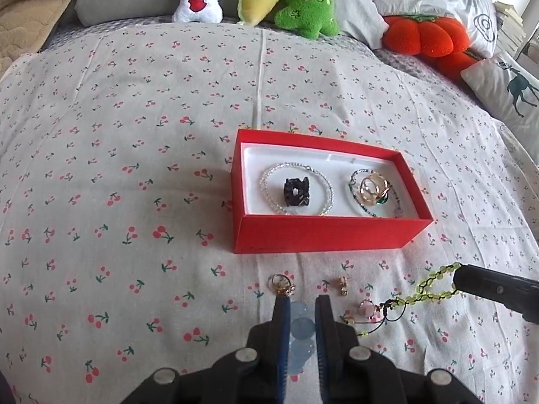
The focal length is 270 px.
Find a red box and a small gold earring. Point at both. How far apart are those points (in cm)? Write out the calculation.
Red box: at (334, 234), depth ~ 21.8 cm
Small gold earring: at (342, 286), depth ~ 23.0 cm
Gap across the image ~ 4.6 cm
Depth gap = 23.0 - 21.8 = 1.2 cm
Straight-line distance = sqrt(gap across the image**2 + depth gap**2) = sqrt(4.6**2 + 1.2**2) = 4.8 cm
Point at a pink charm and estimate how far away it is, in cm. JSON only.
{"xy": [366, 310], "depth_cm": 22.4}
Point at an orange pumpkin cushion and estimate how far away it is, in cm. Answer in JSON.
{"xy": [424, 36], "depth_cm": 58.5}
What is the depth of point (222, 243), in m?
0.215
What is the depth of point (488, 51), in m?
0.714
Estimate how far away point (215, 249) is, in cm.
20.9
